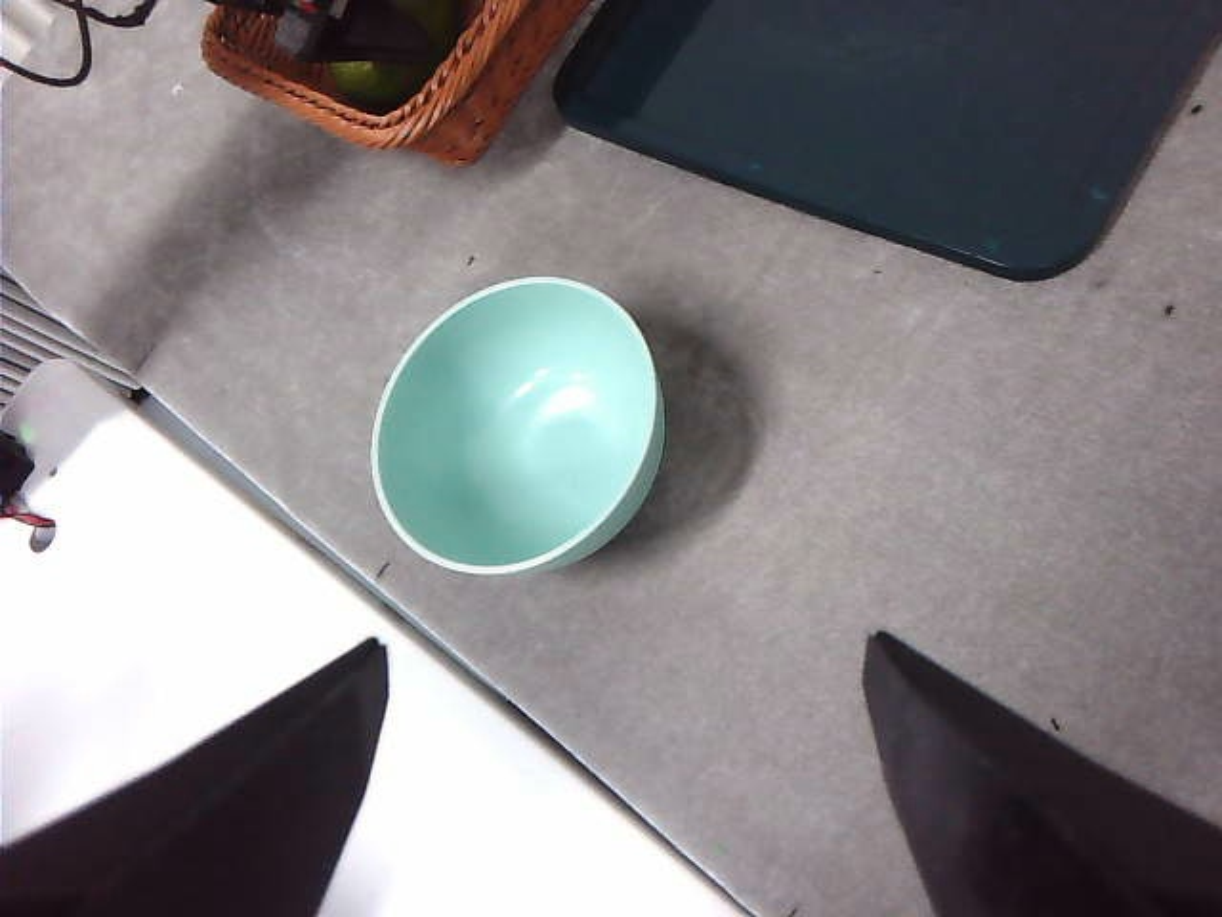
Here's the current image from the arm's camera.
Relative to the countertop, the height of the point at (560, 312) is 3.8 cm.
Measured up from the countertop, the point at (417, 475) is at 4.2 cm.
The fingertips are 20.2 cm off the countertop.
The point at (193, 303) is 0.0 cm above the countertop.
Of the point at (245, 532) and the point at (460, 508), the point at (460, 508) is higher.
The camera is 32.0 cm above the countertop.
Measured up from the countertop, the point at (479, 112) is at 2.5 cm.
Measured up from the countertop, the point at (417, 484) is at 4.3 cm.
